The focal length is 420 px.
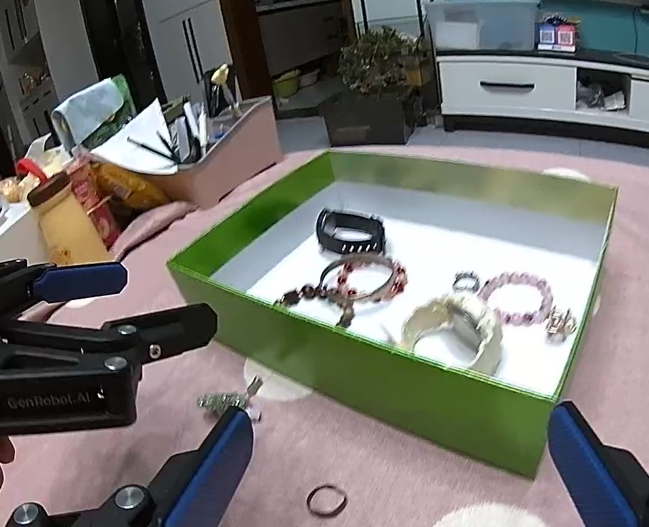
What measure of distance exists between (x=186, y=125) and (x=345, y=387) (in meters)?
0.49

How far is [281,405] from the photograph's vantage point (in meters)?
0.27

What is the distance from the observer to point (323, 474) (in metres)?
0.22

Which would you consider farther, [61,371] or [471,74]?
[471,74]

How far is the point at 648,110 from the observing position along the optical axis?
4.181ft

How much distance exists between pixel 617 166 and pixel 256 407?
1.584ft

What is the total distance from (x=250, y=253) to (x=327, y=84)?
3380 mm

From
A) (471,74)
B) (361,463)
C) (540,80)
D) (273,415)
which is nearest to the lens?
(361,463)

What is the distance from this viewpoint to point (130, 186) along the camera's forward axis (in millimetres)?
543

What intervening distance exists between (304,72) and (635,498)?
383.0cm

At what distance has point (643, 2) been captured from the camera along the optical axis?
121.4 centimetres

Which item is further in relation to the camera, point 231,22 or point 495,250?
point 231,22

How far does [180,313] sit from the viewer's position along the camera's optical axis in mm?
164

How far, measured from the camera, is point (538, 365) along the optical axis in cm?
23.2

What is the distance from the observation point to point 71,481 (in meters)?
0.24

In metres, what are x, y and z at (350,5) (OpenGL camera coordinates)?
(0.076, 1.395, -1.966)

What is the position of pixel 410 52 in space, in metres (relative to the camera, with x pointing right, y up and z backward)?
(0.372, 1.026, -1.821)

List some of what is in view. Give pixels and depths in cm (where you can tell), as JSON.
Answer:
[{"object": "dark ring", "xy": [327, 500]}, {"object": "green box", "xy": [409, 379], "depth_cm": 18.6}, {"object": "silvery chain pendant", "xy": [225, 399]}]
